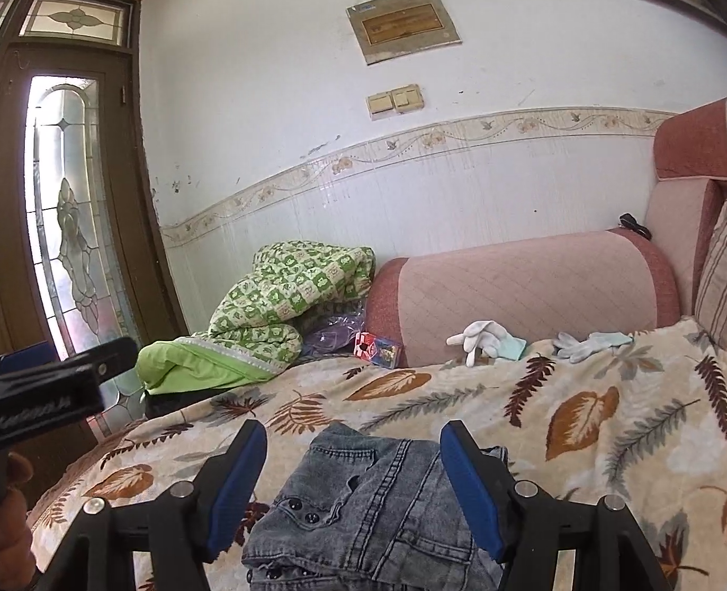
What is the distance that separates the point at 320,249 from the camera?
37.74 inches

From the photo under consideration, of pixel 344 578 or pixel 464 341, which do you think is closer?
pixel 344 578

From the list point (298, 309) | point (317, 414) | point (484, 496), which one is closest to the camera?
point (484, 496)

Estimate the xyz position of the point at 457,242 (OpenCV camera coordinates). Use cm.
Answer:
(28.2, -16.3, 94.8)

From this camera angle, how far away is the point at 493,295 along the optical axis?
669mm

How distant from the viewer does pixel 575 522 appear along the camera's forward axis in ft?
0.189

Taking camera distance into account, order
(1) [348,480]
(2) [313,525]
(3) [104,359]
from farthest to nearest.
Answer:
1. (1) [348,480]
2. (2) [313,525]
3. (3) [104,359]

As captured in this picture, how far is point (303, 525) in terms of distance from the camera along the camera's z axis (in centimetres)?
25.5

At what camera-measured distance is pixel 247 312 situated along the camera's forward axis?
756 mm

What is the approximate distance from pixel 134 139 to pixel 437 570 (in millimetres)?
1680

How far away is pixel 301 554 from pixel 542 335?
61.8cm

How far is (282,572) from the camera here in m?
0.194

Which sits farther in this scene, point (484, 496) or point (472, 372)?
point (472, 372)

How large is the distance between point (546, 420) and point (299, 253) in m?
0.770

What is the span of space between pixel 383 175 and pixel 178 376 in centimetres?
81.5

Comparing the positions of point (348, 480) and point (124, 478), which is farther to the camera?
point (124, 478)

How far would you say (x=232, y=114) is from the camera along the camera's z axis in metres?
1.071

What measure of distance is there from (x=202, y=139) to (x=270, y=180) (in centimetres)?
42.4

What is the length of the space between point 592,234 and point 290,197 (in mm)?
959

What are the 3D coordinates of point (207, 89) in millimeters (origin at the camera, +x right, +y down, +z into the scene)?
(-641, -906, 1068)

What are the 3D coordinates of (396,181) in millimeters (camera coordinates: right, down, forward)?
(102, -356, 964)

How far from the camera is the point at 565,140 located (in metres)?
0.769

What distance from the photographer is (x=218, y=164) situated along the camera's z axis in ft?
3.733
